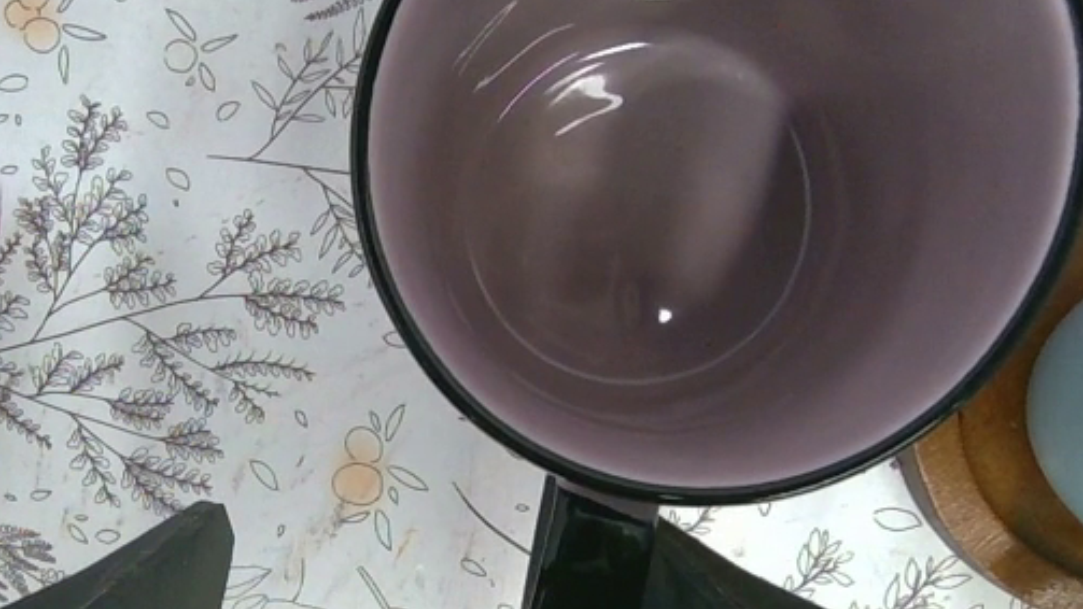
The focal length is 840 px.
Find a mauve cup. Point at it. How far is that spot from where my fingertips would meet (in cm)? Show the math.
Where the fingertips would meet: at (416, 523), depth ≈ 14.9 cm
Mauve cup: at (593, 136), depth ≈ 15.6 cm
Ahead = object depth - fingertip depth = 15.6 - 14.9 = 0.7 cm
Right of the fingertips ≈ 3.3 cm
Down from the fingertips ≈ -7.1 cm
Total distance = √(ahead² + right² + down²) = √(0.7² + 3.3² + (-7.1)²) = 7.9 cm
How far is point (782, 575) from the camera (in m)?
0.198
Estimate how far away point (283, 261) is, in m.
0.204
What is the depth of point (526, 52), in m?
0.139
